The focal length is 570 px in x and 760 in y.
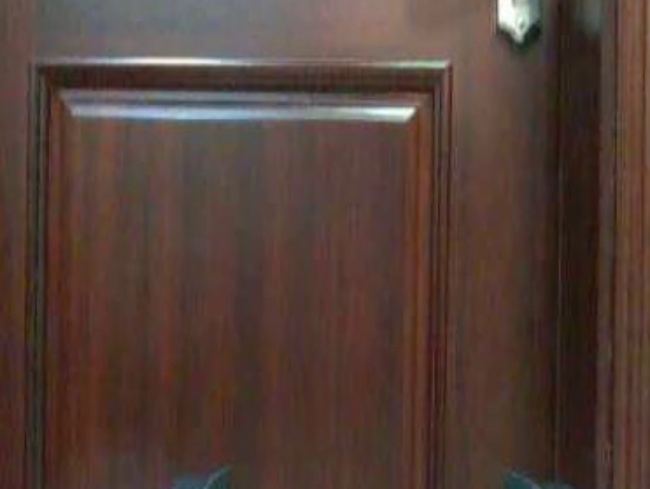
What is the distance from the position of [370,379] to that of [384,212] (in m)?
0.134

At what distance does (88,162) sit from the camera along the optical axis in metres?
0.625

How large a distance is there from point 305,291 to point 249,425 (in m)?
0.122

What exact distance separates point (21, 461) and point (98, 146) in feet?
0.876

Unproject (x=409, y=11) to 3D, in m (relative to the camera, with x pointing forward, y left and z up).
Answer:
(0.622, -0.092, 0.187)

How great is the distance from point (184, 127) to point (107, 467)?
0.938 ft

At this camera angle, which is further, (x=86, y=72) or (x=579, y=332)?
(x=86, y=72)

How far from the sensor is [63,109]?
0.629 m

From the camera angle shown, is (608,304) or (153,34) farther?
(153,34)

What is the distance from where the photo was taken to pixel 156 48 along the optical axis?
629 mm

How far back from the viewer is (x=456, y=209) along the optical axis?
606 mm

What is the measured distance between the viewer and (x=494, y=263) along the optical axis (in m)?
0.600

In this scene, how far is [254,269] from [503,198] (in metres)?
0.271

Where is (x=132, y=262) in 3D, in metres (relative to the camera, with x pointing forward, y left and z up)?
(0.617, 0.206, -0.015)

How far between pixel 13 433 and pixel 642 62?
677 mm

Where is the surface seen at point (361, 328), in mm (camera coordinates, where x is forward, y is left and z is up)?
(604, -41, -68)

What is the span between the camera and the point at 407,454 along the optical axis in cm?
59.3

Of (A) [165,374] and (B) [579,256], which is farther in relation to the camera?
(A) [165,374]

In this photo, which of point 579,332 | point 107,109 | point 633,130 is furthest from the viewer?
point 107,109

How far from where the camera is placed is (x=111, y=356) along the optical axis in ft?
2.008

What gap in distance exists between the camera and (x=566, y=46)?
0.586m

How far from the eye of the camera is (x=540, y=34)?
2.001 ft

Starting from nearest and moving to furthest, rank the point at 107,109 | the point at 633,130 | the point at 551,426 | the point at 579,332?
1. the point at 633,130
2. the point at 579,332
3. the point at 551,426
4. the point at 107,109
